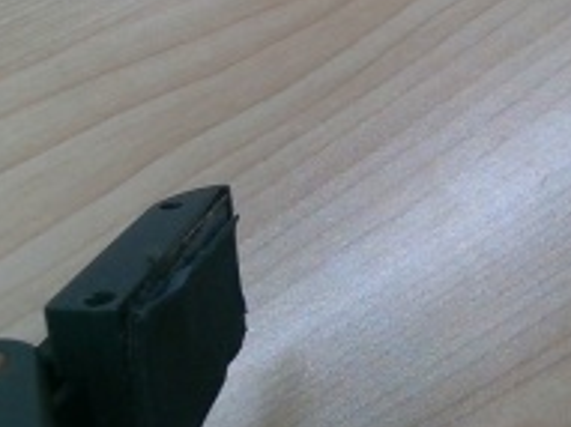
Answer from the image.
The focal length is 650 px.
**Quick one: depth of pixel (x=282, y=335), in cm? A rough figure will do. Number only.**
14

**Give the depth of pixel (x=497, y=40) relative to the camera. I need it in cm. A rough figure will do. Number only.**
17

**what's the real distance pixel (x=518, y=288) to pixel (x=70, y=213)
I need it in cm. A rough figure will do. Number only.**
10

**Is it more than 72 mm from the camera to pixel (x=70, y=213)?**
Yes.

